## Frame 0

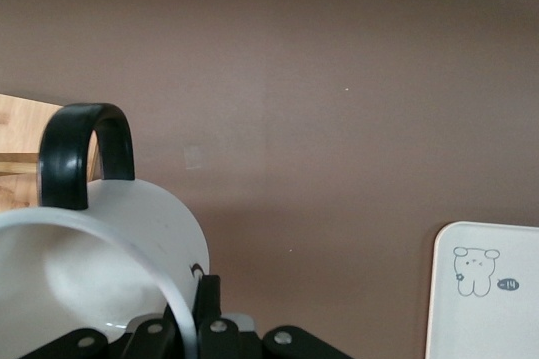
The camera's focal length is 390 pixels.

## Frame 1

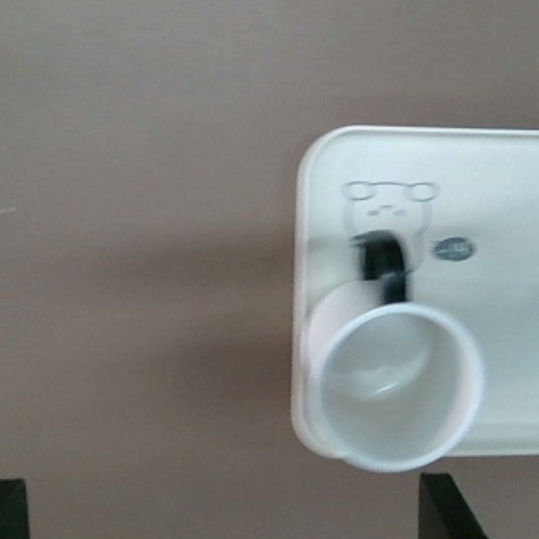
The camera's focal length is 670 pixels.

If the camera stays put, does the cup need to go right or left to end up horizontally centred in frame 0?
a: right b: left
a
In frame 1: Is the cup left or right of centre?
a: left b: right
b
